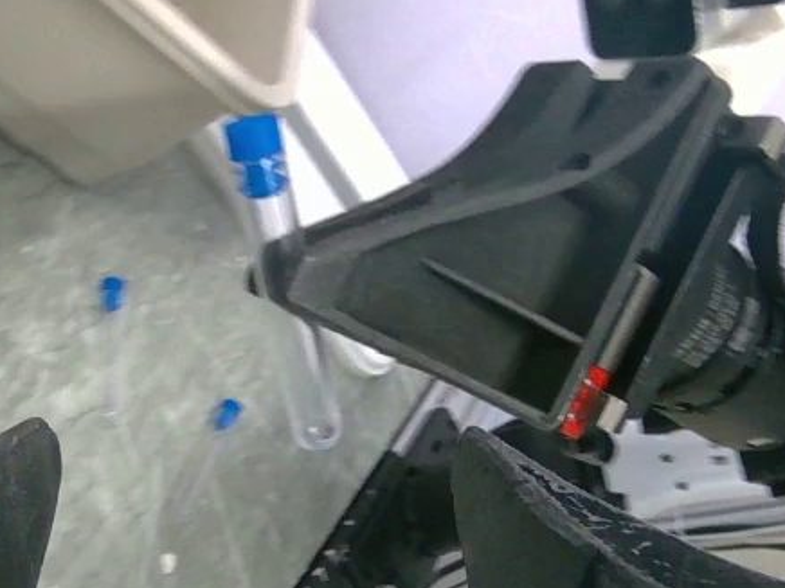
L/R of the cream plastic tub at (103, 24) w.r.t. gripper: Left.
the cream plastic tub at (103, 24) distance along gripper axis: 9 in.
